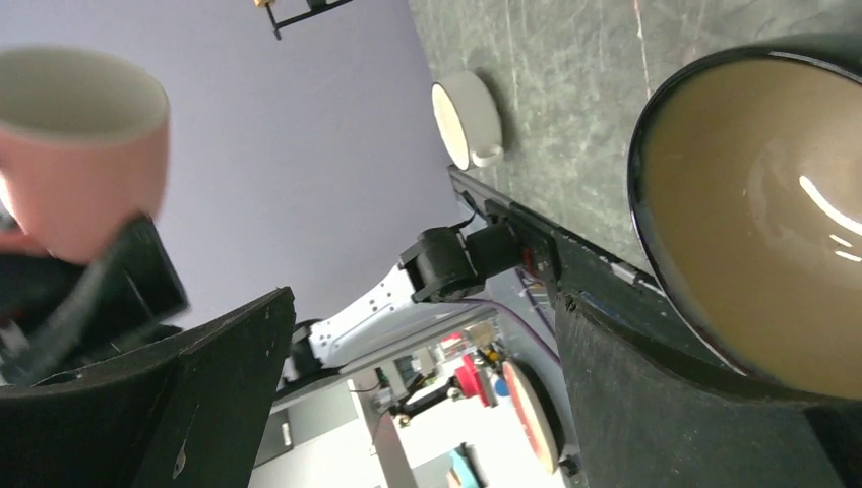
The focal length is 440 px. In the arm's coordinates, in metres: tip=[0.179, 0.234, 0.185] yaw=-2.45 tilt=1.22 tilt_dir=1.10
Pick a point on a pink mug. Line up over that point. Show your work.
Pink mug: at (84, 109)
Spot straight below the gripper: (759, 166)
Error right in the picture ≈ -0.169 m
Error up in the picture ≈ -0.048 m, after correcting for the viewing angle (in raw pixels, the point is above the landing spot)
Picture right, in the arm's axes = (cos(yaw), sin(yaw)) = (cos(-2.45), sin(-2.45)) = (-0.770, -0.638)
Picture up, in the arm's axes = (-sin(yaw), cos(yaw)) = (0.638, -0.770)
Move = error right × picture right + error up × picture up = -0.169 × (-0.770, -0.638) + (-0.048) × (0.638, -0.770) = (0.100, 0.145) m
Goal = tip + move = (0.179, 0.234) + (0.100, 0.145) = (0.279, 0.379) m
Distance to move = √(0.100² + 0.145²) = 0.176 m
Already lined up (within 0.02 m)? 0.176 ≥ 0.02, so no
